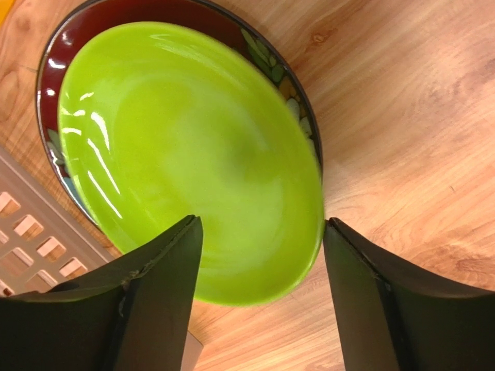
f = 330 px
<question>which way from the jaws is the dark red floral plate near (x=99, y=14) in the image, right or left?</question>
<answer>left</answer>
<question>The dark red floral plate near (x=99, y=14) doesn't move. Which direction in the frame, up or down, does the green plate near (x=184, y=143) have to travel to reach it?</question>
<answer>up</answer>
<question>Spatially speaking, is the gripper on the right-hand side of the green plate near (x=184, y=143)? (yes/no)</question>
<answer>Yes.</answer>
